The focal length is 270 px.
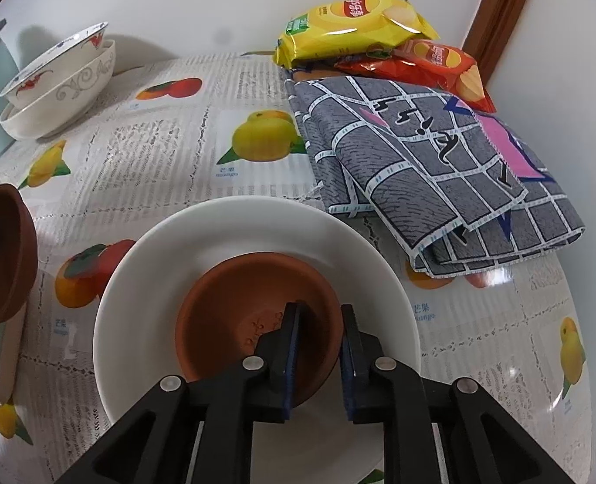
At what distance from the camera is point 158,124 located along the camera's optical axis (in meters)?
0.219

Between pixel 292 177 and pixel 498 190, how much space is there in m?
0.169

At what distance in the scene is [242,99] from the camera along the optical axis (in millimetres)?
249

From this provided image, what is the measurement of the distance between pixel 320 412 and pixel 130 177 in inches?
8.38

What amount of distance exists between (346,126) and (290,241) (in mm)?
87

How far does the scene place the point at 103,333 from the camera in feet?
0.250

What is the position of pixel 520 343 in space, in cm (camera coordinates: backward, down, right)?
(-13.8, 7.7, 16.4)

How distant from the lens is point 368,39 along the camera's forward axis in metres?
0.219

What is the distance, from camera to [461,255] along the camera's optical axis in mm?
147

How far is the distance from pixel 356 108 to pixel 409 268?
122 mm

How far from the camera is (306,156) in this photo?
0.213 m

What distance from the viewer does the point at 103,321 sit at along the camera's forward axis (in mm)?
78

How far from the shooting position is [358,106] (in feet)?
0.601

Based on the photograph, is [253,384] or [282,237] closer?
[253,384]

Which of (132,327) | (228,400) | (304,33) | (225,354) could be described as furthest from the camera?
(304,33)

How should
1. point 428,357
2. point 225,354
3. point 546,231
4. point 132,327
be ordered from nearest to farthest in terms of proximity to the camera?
point 132,327, point 225,354, point 428,357, point 546,231

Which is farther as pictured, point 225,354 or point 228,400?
point 225,354

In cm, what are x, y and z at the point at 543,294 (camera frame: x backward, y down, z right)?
(-15.9, 4.6, 21.4)

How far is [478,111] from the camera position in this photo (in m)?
0.228

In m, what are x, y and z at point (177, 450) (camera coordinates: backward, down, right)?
(-0.048, 0.053, -0.032)

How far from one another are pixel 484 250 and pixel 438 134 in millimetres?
107

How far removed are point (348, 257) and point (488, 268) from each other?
0.419ft
